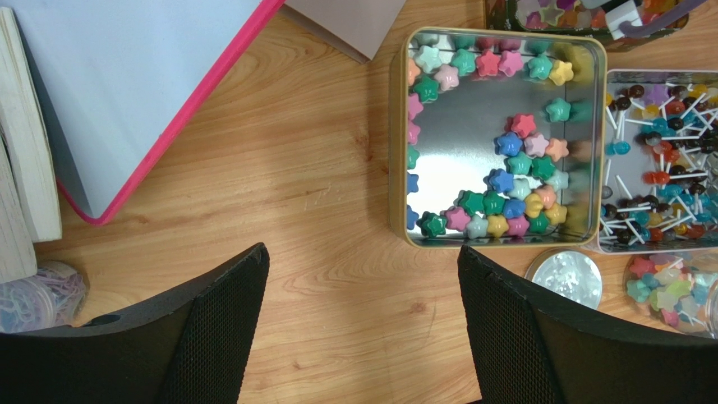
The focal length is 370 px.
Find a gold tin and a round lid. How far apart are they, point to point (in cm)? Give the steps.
Gold tin: pixel (462, 121), depth ≈ 35.5 cm
Round lid: pixel (562, 270), depth ≈ 37.5 cm
Difference across the image ≈ 18.5 cm
Depth difference = 37.5 - 35.5 = 2.0 cm
Straight-line distance = sqrt(difference across the image^2 + depth difference^2) = sqrt(18.5^2 + 2.0^2) = 18.6 cm
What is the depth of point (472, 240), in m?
0.357
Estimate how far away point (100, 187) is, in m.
0.248
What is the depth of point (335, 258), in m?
0.351
